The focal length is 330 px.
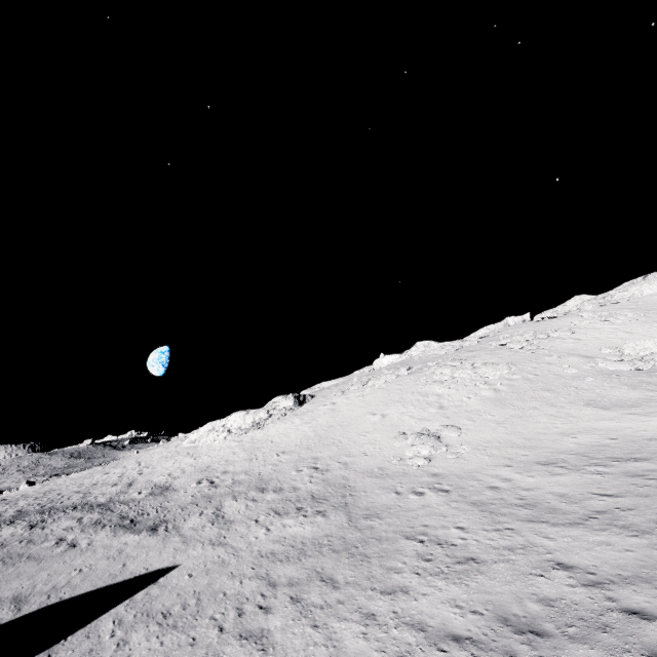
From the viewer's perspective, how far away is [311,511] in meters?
16.0

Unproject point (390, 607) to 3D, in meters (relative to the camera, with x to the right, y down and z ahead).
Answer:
(1.67, 7.50, 8.84)

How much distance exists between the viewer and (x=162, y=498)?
848 inches

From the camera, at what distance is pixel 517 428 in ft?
65.5

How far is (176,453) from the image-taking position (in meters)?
37.0

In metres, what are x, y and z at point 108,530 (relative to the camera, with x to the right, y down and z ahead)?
(-11.80, 10.81, 17.61)

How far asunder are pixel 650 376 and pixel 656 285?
1538 inches

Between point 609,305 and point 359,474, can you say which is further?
point 609,305

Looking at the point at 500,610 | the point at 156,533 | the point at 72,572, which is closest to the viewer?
the point at 500,610

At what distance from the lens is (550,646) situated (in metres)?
6.70

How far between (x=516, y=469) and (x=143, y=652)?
1560 centimetres

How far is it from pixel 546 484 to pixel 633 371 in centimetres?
1680

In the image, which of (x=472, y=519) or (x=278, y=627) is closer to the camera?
(x=278, y=627)

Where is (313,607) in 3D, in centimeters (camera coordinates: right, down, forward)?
(-43, 805, 948)

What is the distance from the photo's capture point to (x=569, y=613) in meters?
7.39

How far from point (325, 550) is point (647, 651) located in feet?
29.8

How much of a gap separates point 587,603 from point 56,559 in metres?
20.2

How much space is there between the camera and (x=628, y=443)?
1540 cm

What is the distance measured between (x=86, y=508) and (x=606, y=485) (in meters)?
29.1

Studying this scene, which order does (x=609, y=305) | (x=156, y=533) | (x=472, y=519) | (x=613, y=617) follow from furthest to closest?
(x=609, y=305) > (x=156, y=533) > (x=472, y=519) > (x=613, y=617)

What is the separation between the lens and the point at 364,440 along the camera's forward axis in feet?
78.6

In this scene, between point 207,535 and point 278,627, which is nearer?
point 278,627

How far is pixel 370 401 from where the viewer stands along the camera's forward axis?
32.1 meters
